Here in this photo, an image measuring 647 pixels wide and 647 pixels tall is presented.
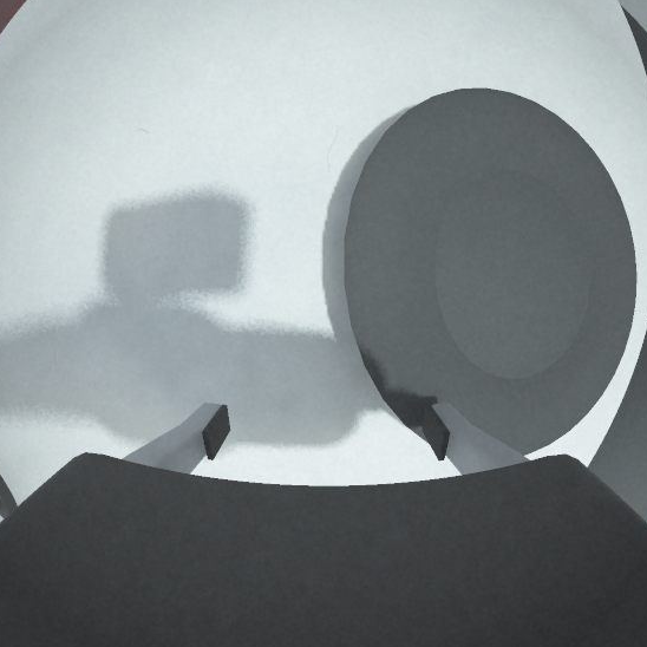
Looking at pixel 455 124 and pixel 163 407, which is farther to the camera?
pixel 163 407

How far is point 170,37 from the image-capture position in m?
0.10

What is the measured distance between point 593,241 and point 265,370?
7.54 inches

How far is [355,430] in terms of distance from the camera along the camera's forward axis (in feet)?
0.43

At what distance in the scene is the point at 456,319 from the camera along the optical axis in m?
0.12

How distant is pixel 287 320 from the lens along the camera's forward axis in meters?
0.12

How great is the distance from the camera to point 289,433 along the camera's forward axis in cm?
13.2

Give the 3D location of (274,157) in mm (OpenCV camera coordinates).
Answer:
(-21, -73, 113)

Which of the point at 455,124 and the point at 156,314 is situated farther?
the point at 156,314

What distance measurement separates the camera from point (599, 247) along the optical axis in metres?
0.11

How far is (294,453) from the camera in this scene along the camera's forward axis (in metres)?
0.13

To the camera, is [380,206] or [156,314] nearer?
[380,206]

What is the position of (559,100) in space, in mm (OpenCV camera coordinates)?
(150, -142, 103)

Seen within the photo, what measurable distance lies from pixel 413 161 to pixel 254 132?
0.07 metres

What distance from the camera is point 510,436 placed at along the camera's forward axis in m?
0.12

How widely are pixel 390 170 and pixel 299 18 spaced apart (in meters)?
0.12

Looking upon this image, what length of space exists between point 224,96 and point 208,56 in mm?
37

